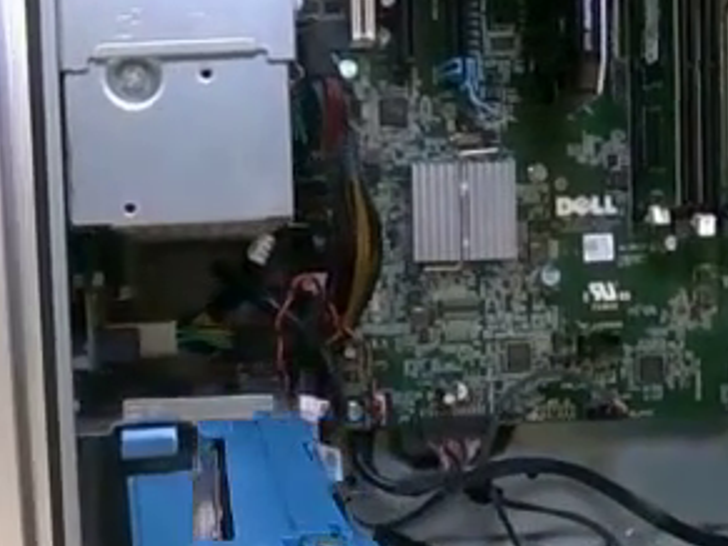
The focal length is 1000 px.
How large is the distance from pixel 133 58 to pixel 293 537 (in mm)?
192

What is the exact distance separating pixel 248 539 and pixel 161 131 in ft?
0.593

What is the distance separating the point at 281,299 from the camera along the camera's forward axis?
1.155ft

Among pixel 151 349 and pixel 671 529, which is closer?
pixel 151 349

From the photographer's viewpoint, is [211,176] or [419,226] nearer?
[211,176]

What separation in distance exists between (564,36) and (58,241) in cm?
21.6

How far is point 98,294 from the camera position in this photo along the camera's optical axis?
0.991 feet

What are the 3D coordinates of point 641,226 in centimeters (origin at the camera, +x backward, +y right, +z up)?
(-45.6, 11.7, 1.9)

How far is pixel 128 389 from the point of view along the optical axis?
29.9 centimetres

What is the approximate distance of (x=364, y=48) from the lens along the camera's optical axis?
436 mm

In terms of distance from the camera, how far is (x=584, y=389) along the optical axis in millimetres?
453

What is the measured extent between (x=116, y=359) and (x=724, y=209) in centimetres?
27.7

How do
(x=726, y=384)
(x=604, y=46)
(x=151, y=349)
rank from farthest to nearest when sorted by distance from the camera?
(x=726, y=384) → (x=604, y=46) → (x=151, y=349)

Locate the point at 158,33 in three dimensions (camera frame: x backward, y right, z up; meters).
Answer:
(-0.277, -0.057, 0.067)

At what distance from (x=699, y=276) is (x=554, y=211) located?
0.229ft

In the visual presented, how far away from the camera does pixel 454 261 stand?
17.23 inches

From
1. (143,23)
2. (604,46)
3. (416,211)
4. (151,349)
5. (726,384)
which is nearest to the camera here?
(143,23)

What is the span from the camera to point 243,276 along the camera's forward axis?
0.367m

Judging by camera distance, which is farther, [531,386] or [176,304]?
[531,386]

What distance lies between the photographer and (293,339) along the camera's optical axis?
0.359 metres

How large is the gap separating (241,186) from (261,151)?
0.45 inches

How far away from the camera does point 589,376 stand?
1.487 ft

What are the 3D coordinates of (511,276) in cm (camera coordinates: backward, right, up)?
(-44.7, 6.2, -0.2)
